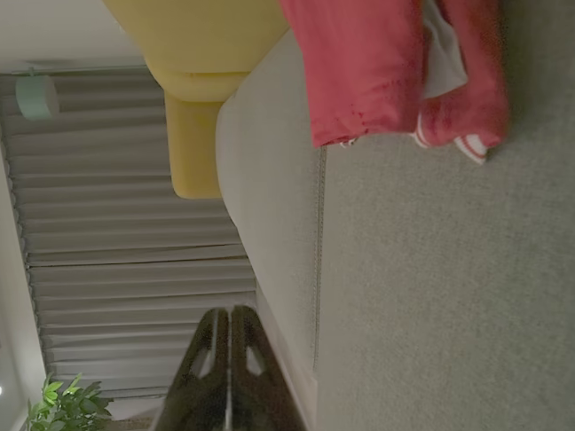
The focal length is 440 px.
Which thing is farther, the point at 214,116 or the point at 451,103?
the point at 214,116

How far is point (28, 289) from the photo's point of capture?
3.577 metres

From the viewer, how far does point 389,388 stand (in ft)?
0.812

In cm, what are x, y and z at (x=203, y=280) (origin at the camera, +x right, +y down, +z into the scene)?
(-76.4, 59.1, 391.6)

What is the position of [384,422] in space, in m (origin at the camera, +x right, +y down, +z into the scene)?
(0.059, 0.123, 0.255)

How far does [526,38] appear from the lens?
0.533ft

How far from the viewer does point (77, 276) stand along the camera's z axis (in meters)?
3.690

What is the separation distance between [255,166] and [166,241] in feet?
9.928

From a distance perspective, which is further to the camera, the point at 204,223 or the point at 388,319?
the point at 204,223

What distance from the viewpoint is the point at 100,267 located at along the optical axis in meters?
3.721

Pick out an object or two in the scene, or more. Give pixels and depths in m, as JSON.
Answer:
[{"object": "garment", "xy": [366, 31], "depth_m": 0.178}]

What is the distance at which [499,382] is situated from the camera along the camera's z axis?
0.546 ft

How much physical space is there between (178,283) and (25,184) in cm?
154.8

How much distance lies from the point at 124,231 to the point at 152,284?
0.534 meters

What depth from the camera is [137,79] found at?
354.6 cm

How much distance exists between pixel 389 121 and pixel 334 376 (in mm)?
250

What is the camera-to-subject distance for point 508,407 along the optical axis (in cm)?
16.2

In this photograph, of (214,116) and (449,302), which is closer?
(449,302)
